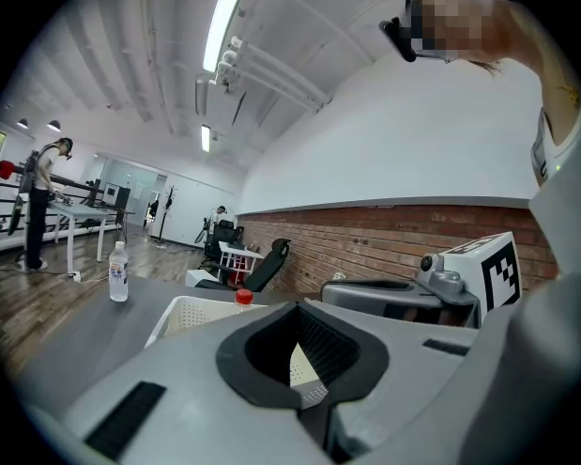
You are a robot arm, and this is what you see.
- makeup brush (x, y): No makeup brush in view.
- 3D dist the spot at (295, 255) to the spot at (271, 255): 0.8 feet.
- depth to the spot at (180, 225): 12.6 feet.
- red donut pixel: Not found.
